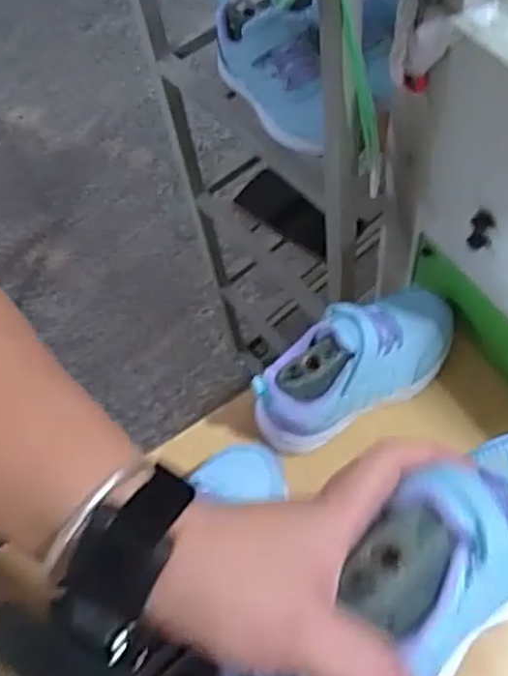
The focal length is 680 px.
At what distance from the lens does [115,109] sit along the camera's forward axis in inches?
72.52

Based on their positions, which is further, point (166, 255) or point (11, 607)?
point (166, 255)

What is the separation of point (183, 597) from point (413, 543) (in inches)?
3.91

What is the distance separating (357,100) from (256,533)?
0.961 feet

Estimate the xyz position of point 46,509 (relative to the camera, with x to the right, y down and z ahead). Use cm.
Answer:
(-9.0, 6.9, 32.5)

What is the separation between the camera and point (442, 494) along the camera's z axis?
1.059 feet

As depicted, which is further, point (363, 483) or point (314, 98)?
point (314, 98)

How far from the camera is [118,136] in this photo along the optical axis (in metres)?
1.782

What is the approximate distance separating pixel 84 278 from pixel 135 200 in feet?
0.759

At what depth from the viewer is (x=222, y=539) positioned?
0.315 meters

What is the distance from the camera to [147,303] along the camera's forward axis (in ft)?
5.131

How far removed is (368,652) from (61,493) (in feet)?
0.466

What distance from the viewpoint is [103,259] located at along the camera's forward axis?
5.345 ft

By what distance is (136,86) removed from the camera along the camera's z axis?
186.0 cm

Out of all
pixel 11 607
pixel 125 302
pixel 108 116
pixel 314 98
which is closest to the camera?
pixel 11 607

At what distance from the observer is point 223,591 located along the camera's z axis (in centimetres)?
30.1

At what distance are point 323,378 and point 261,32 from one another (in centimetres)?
30.4

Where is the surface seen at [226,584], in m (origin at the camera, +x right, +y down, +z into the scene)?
(-0.011, 0.093, 0.302)

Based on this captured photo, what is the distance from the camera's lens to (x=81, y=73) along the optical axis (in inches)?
77.24

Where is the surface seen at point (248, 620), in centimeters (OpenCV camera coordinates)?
(-0.2, 10.5, 29.8)

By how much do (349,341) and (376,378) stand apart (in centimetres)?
4.7

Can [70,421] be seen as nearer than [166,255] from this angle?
Yes

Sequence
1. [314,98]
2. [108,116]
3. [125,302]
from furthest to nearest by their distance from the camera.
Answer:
[108,116] > [125,302] > [314,98]
